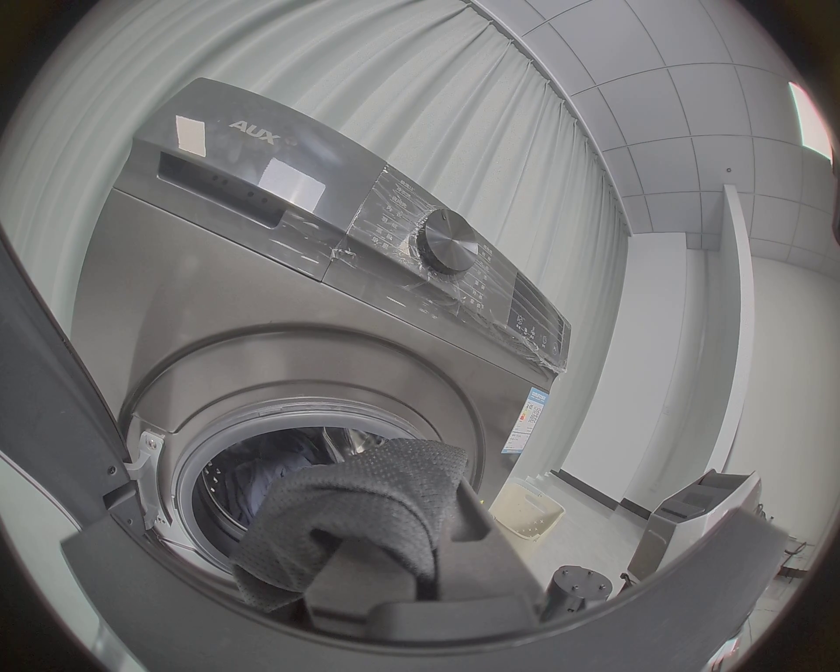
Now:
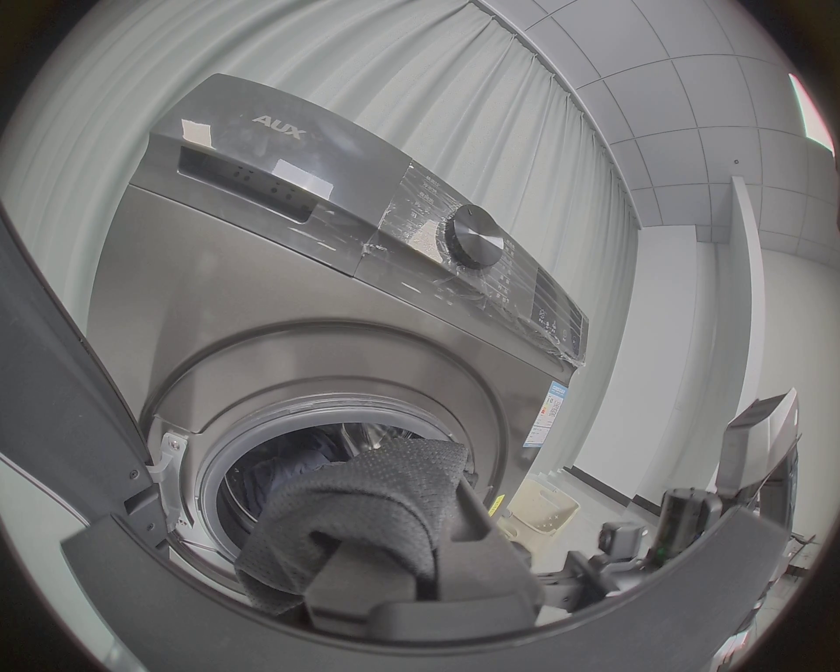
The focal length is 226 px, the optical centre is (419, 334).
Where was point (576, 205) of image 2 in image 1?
[566, 211]
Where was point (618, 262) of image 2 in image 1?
[607, 268]
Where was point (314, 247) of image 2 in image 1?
[285, 252]
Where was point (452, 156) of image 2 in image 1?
[442, 160]
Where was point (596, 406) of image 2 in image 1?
[583, 410]
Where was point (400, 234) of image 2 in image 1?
[369, 239]
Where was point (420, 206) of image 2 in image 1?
[392, 211]
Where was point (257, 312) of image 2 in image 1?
[229, 316]
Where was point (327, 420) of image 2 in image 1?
[300, 423]
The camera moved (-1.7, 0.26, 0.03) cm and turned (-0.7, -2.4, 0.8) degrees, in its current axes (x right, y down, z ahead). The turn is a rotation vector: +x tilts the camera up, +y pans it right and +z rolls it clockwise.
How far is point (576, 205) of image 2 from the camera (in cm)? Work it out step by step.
Same point in image 1: (566, 211)
Lens distortion: too large to triangulate
Estimated depth ~ 113.8 cm
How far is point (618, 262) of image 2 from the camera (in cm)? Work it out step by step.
Same point in image 1: (607, 268)
Lens distortion: too large to triangulate
Estimated depth ~ 155.0 cm
